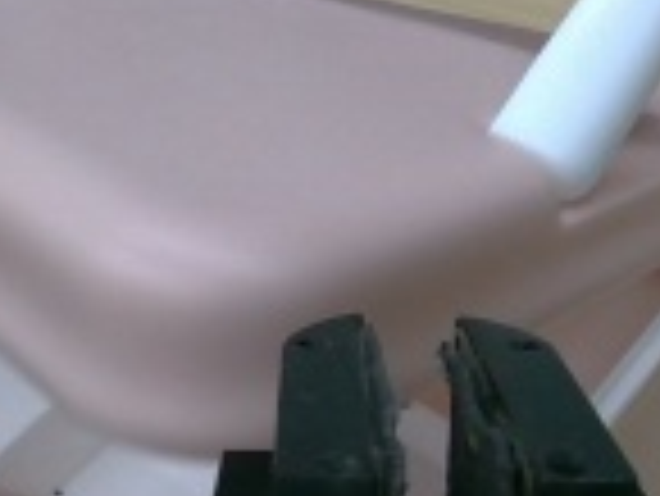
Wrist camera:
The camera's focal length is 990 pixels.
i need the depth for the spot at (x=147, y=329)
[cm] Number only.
12.1

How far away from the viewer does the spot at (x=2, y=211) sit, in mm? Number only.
153

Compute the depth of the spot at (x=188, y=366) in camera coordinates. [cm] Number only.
12.0

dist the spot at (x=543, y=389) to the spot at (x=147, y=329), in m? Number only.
0.052

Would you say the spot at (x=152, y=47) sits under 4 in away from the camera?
No.

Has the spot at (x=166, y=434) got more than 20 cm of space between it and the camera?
No.

